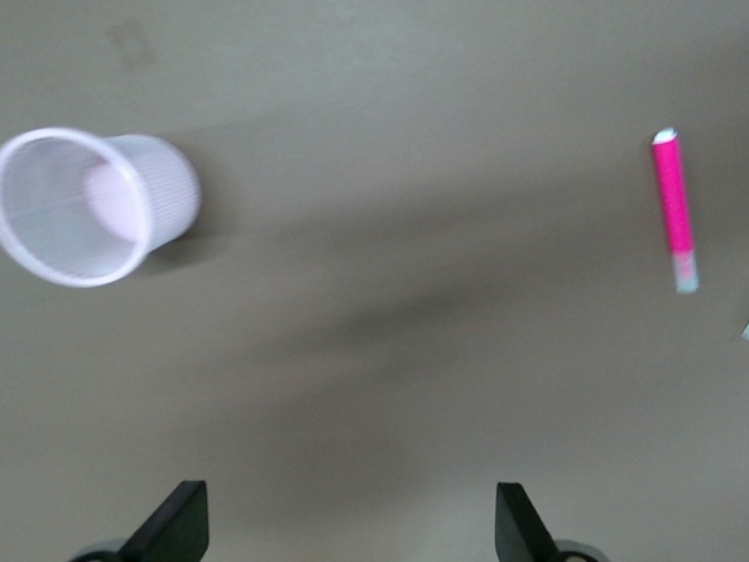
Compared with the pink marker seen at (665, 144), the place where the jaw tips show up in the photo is lower.
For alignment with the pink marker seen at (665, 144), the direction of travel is right.
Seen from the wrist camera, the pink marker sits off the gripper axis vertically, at 6.5 in up.
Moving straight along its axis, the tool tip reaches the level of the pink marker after 8.4 in.
